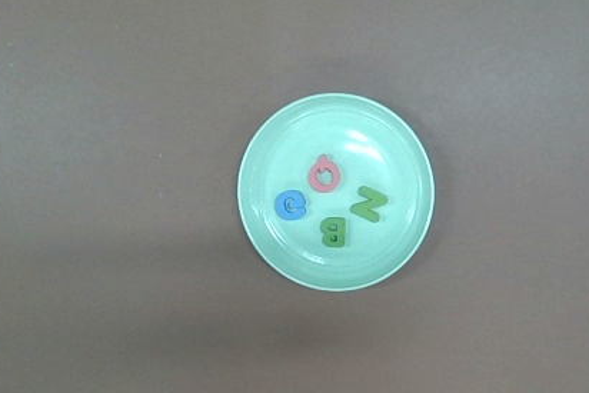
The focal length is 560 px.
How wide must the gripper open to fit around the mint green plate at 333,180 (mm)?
199 mm.

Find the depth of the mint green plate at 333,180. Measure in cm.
57.6 cm.

